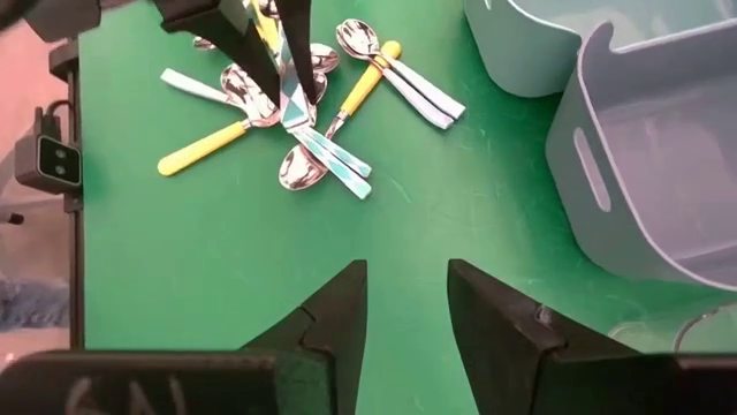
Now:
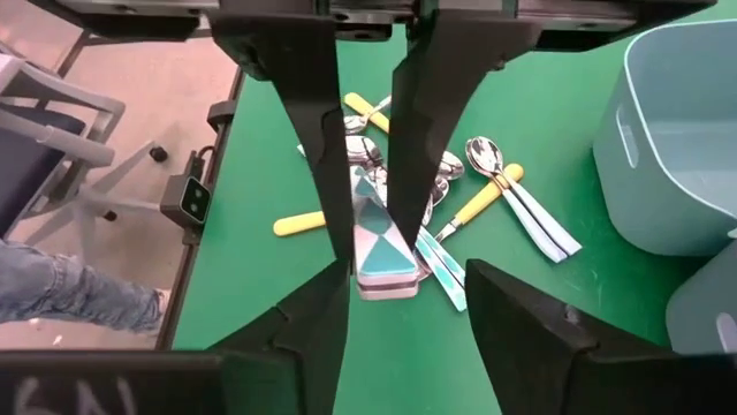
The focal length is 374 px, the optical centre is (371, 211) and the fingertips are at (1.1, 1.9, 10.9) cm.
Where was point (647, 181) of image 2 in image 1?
[503, 20]
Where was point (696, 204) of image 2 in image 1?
[547, 30]
